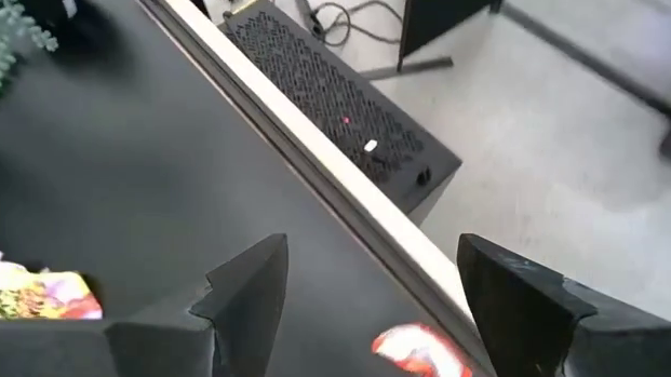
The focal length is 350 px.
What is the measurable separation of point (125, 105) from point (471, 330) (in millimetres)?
408

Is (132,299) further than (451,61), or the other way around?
(451,61)

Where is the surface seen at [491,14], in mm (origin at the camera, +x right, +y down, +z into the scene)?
(680, -761, 1505)

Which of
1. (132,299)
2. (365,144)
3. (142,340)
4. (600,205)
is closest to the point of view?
(142,340)

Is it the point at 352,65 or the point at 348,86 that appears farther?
the point at 352,65

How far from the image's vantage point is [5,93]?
0.395 m

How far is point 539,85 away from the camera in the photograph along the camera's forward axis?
4.430ft

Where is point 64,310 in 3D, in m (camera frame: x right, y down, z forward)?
(-0.221, 0.099, 0.283)

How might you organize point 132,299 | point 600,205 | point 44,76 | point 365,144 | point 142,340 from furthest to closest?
point 600,205 > point 365,144 > point 44,76 > point 132,299 > point 142,340

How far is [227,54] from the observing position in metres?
0.387

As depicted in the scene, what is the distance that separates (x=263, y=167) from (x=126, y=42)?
249 millimetres

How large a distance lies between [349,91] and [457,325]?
53.2 cm

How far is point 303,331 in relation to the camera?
0.287 metres

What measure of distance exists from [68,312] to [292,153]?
228 mm

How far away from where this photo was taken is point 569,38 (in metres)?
1.433

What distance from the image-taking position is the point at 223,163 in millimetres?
350

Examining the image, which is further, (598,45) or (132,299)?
(598,45)

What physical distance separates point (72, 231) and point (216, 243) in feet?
0.461

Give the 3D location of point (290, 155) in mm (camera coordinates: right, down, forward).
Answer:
(-43, -32, 335)

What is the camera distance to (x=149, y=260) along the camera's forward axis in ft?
1.033

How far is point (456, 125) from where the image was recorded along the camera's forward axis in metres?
1.301

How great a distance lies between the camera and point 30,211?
1.109 feet

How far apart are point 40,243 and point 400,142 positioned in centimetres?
53.1
